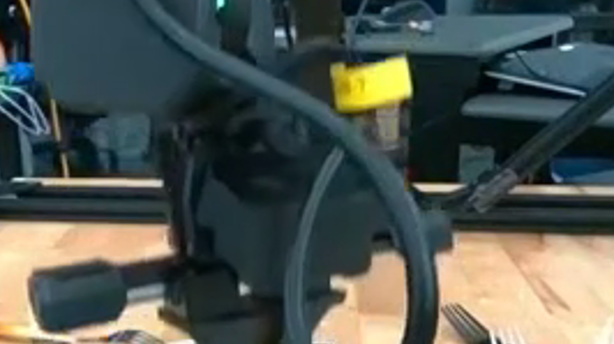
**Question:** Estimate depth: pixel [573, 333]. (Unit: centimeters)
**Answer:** about 55.0 cm

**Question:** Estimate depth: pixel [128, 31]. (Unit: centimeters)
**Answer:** about 22.6 cm

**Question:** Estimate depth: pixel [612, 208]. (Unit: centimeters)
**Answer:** about 78.6 cm

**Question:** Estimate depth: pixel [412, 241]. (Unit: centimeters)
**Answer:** about 22.0 cm

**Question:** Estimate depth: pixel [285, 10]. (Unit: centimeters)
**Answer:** about 29.6 cm

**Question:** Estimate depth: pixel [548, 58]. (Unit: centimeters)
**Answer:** about 126.4 cm

